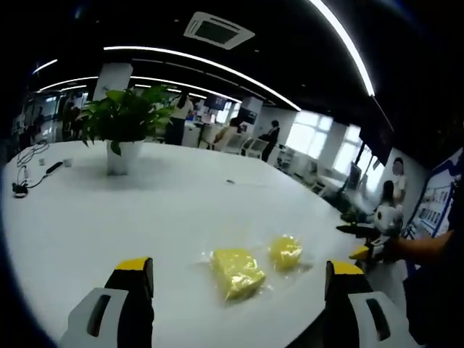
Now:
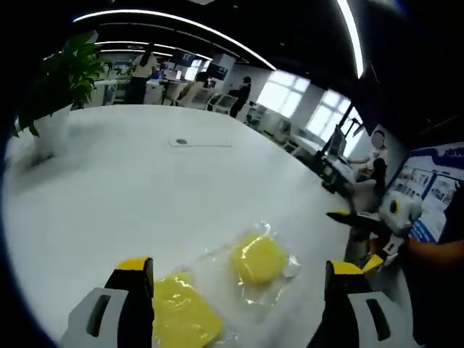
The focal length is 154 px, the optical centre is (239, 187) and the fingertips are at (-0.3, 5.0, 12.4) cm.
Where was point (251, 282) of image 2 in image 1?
[281, 265]
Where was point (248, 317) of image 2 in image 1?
[279, 283]
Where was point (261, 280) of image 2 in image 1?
[286, 265]
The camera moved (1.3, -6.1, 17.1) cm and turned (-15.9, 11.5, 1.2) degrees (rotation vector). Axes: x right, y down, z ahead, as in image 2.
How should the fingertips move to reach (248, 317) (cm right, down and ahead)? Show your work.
Match in image 1: (279, 283)
Lens distortion: too large to triangulate
Depth by eye ≈ 15.3 cm
Right of the camera ≈ 1.2 cm
Down from the camera ≈ 17.5 cm
Offset = (right, down, depth) − fingertips = (1.2, 17.5, 15.3) − (-0.3, 5.0, 12.4) = (1.5, 12.5, 2.9) cm
Between the fingers? no
